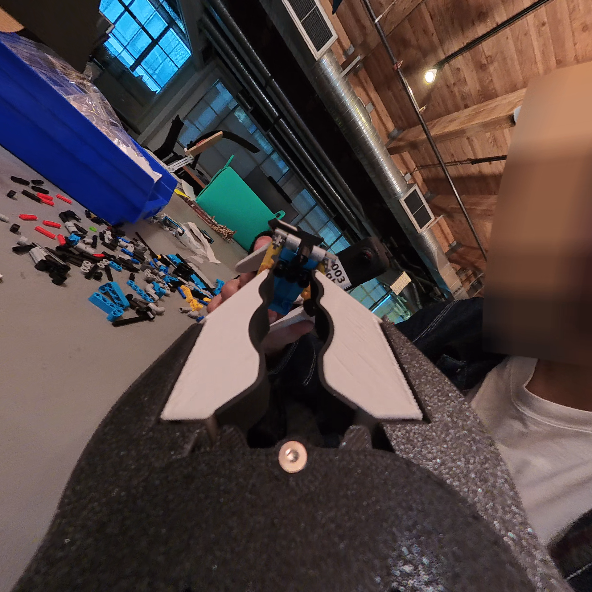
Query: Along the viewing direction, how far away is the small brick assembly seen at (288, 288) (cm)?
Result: 15
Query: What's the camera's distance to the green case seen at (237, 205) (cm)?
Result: 134
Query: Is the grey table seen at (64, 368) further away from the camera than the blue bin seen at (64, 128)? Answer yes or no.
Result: No
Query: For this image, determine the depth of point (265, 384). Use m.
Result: 0.07
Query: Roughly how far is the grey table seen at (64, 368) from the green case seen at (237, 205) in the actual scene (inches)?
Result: 51
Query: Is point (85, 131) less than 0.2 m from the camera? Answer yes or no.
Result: No
